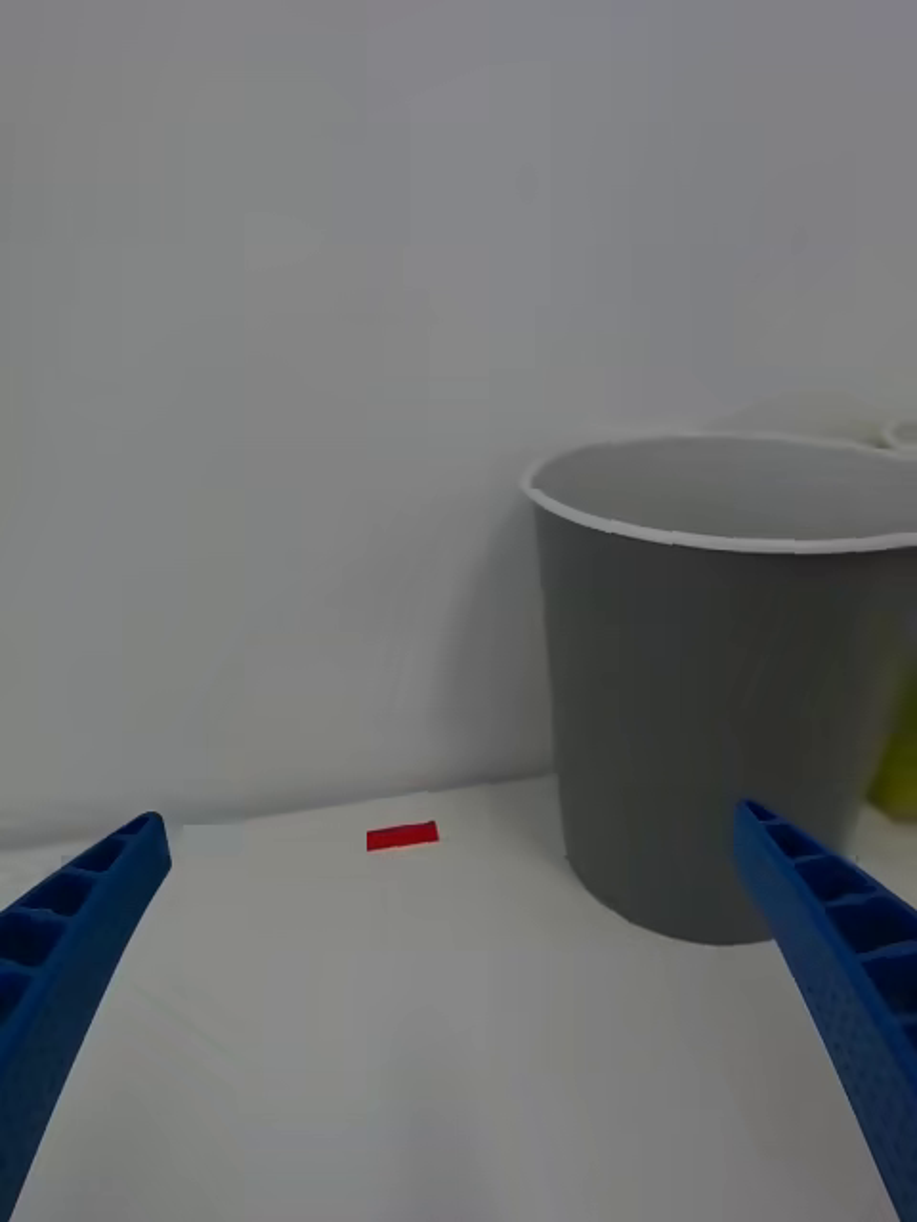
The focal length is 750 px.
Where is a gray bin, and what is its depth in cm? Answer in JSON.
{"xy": [717, 694], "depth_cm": 31.7}
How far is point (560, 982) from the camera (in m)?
0.377
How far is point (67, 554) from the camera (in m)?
0.417
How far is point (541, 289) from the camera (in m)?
0.403
